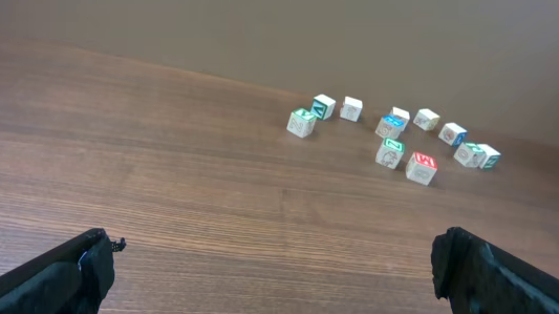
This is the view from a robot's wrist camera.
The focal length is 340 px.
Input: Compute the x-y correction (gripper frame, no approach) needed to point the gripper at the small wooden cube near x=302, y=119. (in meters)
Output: Shift 0.034m right and 0.136m down.
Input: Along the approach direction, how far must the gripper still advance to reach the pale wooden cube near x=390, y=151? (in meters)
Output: 0.349m from the fingertips.
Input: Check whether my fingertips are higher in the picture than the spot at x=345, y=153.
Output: No.
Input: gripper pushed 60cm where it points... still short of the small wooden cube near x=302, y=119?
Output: no
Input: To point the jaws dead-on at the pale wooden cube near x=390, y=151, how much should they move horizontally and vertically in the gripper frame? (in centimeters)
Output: You'd move 15.9cm right and 17.3cm down.
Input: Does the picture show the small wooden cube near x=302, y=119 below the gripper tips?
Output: No.
